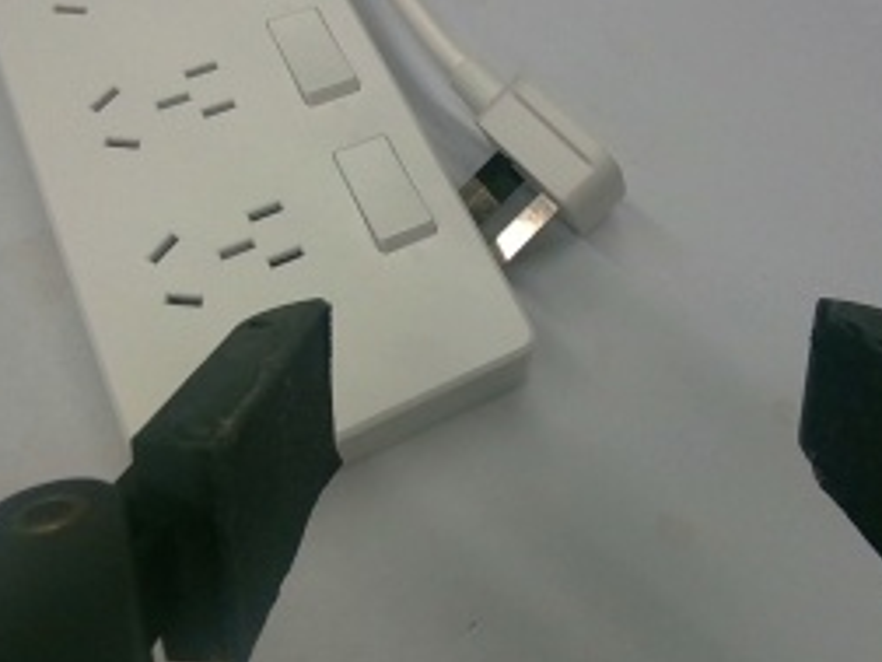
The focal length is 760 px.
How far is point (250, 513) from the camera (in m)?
0.072
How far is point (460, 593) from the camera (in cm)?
16.8
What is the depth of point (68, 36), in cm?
18.5
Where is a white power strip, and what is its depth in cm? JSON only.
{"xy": [250, 190], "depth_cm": 17.4}
